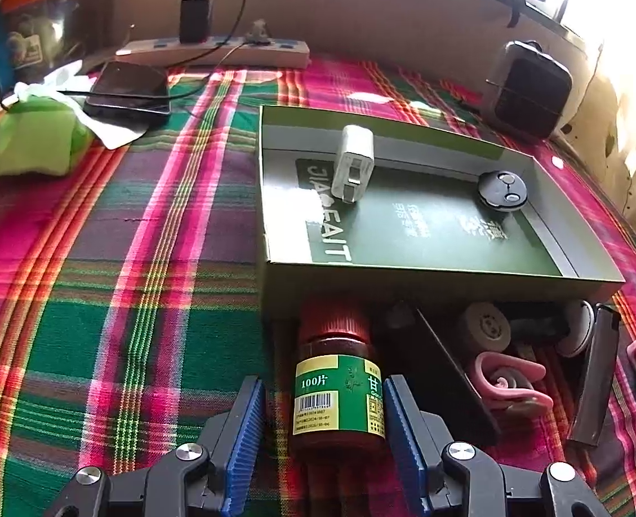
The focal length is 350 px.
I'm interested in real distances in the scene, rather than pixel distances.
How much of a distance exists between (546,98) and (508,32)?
0.779ft

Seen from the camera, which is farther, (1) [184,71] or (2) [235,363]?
(1) [184,71]

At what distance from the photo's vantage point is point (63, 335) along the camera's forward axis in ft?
0.397

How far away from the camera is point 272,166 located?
0.735ft

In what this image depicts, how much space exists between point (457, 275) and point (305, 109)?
0.506 feet

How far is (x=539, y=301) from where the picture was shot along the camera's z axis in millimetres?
166

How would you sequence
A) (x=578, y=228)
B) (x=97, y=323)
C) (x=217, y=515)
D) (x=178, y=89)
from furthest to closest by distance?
(x=178, y=89) > (x=578, y=228) > (x=97, y=323) > (x=217, y=515)

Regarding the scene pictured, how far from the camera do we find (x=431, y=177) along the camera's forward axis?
255 millimetres

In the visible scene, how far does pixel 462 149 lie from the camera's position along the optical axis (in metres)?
0.258

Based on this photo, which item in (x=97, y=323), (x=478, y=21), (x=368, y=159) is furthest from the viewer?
(x=478, y=21)

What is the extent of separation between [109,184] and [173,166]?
0.148 ft

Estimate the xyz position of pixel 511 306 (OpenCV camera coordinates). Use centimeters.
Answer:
(10.0, 2.3, 15.8)

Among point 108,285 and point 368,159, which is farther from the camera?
point 368,159

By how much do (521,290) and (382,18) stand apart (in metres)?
0.533

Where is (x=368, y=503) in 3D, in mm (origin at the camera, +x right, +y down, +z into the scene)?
(18, 86, 100)

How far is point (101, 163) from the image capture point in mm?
206

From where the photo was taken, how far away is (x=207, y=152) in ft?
0.745

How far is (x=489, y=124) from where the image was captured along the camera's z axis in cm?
41.4

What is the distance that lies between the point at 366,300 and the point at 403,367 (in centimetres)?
3.4

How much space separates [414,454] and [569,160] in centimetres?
58.2

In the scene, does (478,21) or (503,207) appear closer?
(503,207)

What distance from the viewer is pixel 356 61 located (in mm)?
491

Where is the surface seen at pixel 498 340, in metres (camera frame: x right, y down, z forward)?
(0.082, 0.036, 0.139)
